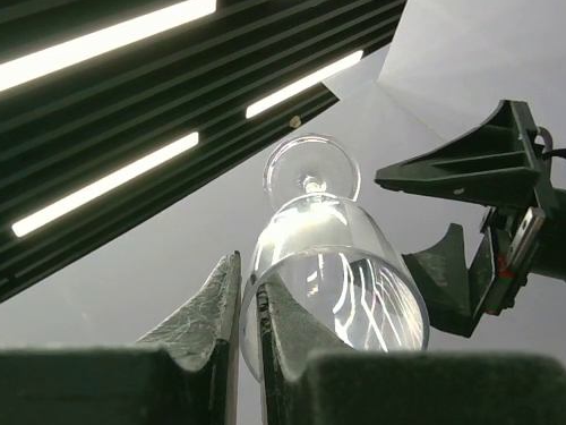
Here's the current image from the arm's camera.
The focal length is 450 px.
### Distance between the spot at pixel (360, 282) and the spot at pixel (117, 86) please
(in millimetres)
2266 mm

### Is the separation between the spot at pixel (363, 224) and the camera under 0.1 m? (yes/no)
No

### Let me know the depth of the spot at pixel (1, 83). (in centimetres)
160.5 cm

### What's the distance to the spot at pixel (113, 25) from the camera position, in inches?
70.8 in

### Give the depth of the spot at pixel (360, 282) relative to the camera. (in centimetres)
16.2 cm

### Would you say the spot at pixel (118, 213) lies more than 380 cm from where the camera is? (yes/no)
No

